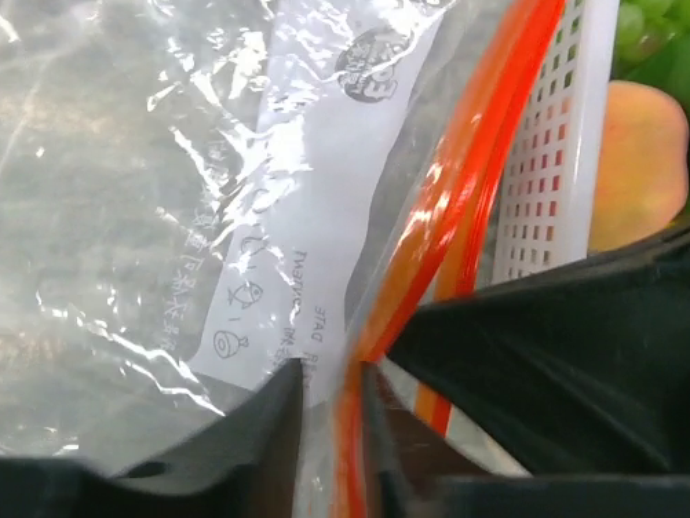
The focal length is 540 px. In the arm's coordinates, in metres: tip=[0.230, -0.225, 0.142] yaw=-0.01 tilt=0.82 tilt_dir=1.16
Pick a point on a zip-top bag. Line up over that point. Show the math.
Zip-top bag: at (79, 183)
Where the gripper would land: (244, 310)
Offset right in the picture ≈ -0.072 m
Offset up in the picture ≈ 0.059 m
Picture right, in the arm's axes = (cos(yaw), sin(yaw)) = (cos(-0.01), sin(-0.01)) = (1.000, -0.010)
Picture up, in the arm's axes = (-sin(yaw), cos(yaw)) = (0.010, 1.000)
Move = offset right * picture right + offset up * picture up = -0.072 * (1.000, -0.010) + 0.059 * (0.010, 1.000) = (-0.071, 0.060) m
New position = tip + move = (0.230, -0.225) + (-0.071, 0.060) = (0.159, -0.165) m
Length of the move = sqrt((-0.071)^2 + 0.060^2) = 0.093 m
Already lined up (within 0.02 m)? 0.093 >= 0.02, so no
